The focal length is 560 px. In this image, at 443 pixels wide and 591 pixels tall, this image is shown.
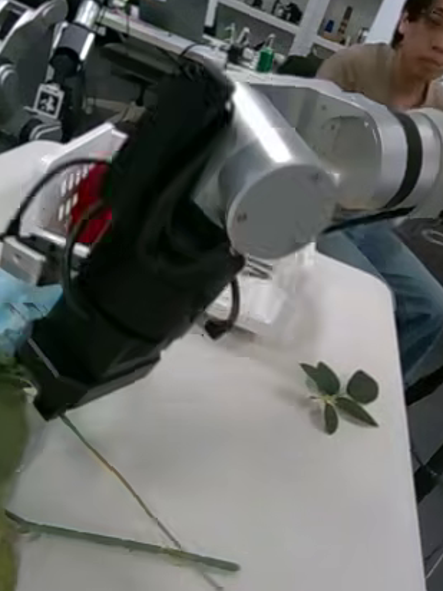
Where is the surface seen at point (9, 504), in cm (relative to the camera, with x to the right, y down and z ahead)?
(-16.5, 16.3, 43.1)

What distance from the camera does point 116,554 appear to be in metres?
0.426

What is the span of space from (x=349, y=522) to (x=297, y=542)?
0.069 metres

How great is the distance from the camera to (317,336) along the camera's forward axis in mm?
816

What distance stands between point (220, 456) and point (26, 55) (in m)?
1.959

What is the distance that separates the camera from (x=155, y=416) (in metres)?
0.566

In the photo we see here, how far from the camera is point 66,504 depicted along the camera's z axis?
0.448m

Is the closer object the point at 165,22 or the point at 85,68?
the point at 85,68

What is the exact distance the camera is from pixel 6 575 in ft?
1.233

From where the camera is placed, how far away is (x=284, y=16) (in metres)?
5.485

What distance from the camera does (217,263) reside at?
344 mm

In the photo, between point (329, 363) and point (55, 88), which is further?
point (55, 88)

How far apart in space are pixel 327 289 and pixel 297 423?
1.231 feet

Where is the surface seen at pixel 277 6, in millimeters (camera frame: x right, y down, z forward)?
(540, -2789, 5475)

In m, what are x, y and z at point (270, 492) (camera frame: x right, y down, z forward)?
(0.047, 0.189, 0.532)

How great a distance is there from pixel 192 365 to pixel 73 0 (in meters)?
1.868

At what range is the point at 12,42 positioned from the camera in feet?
6.466

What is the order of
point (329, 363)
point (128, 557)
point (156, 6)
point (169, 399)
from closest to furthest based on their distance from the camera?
1. point (128, 557)
2. point (169, 399)
3. point (329, 363)
4. point (156, 6)

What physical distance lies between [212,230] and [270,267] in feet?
1.935

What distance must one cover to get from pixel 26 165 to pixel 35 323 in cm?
66.8

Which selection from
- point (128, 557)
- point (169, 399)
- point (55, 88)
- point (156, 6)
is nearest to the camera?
point (128, 557)

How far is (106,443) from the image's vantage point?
51.5 centimetres

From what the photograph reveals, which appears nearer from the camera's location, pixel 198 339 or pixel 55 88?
pixel 198 339
